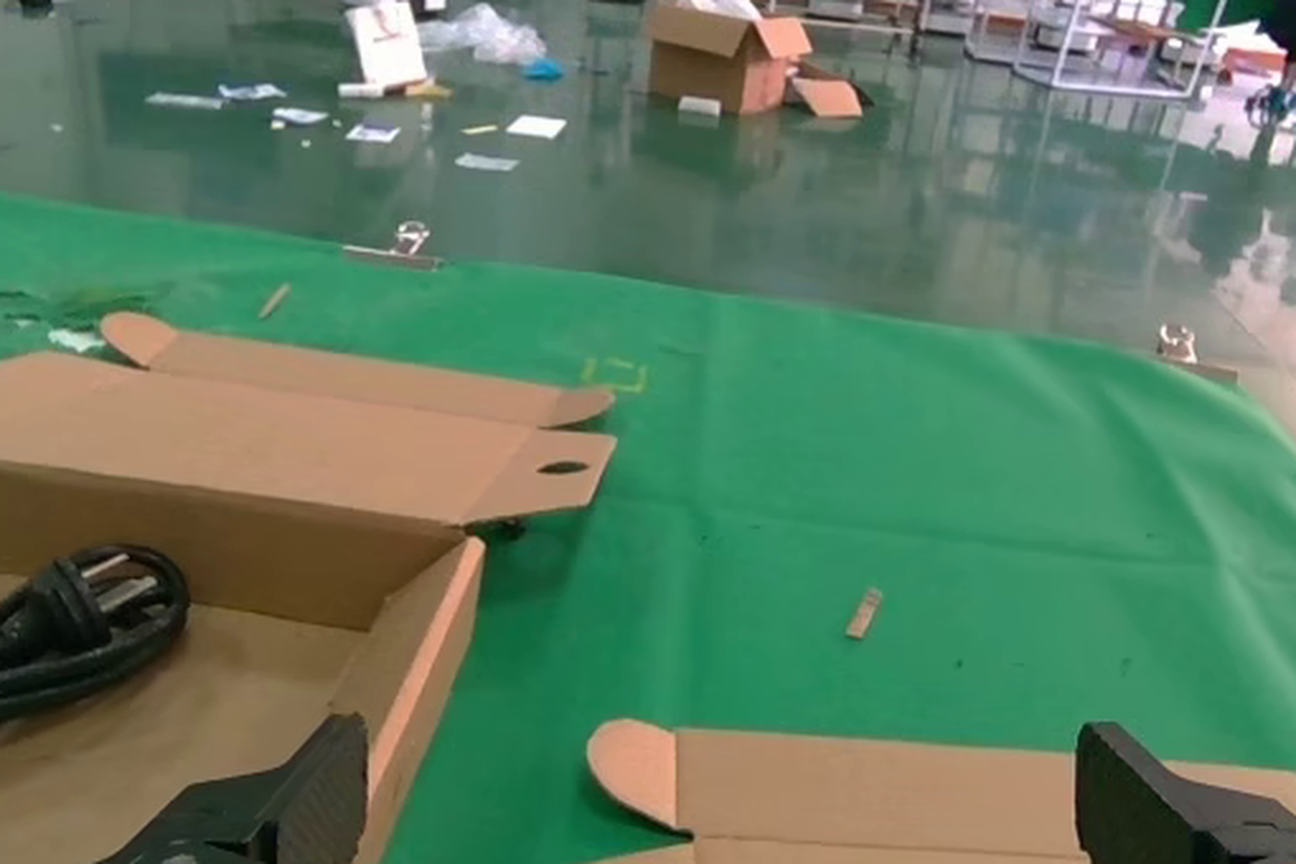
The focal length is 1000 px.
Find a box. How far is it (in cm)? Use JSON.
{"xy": [712, 57], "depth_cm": 402.8}
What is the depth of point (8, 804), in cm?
31.6
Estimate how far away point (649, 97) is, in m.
4.21
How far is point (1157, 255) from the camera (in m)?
3.26
